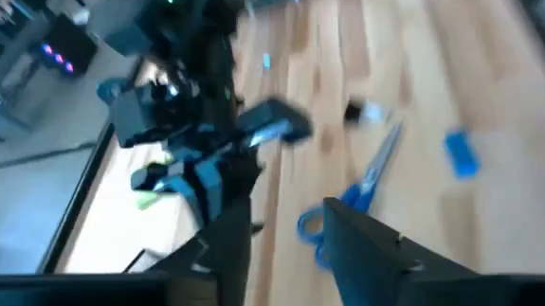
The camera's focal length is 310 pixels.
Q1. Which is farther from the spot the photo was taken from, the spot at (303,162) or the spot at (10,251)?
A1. the spot at (10,251)

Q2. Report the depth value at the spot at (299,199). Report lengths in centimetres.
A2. Its depth is about 39.2 cm.

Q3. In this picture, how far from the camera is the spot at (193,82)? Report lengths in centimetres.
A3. I'd say 21.7 cm.

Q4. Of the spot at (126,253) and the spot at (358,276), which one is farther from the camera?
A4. The farther one is the spot at (126,253).

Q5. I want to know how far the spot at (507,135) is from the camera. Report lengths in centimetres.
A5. That's 33.3 cm.

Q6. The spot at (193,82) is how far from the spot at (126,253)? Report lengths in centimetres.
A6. Looks like 35.7 cm.

